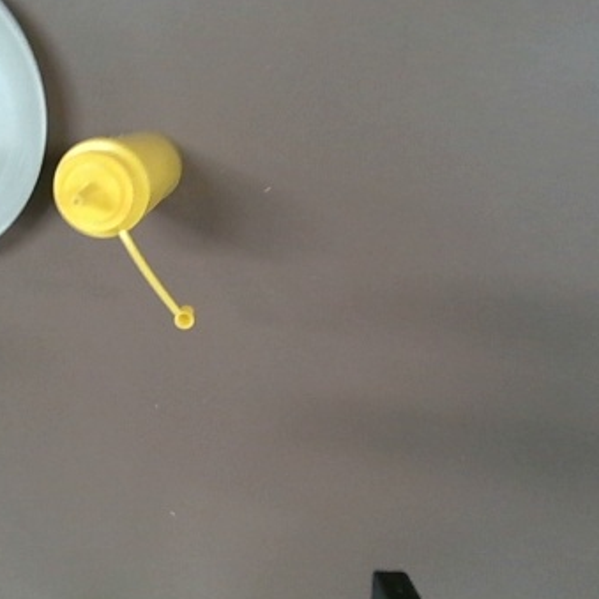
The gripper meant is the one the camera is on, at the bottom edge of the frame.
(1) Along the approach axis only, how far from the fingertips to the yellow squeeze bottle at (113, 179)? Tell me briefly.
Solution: The yellow squeeze bottle at (113, 179): 17.0 cm.
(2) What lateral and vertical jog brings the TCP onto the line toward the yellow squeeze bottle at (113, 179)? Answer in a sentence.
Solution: Move 3.8 cm to the left and 11.4 cm up to align with the yellow squeeze bottle at (113, 179).
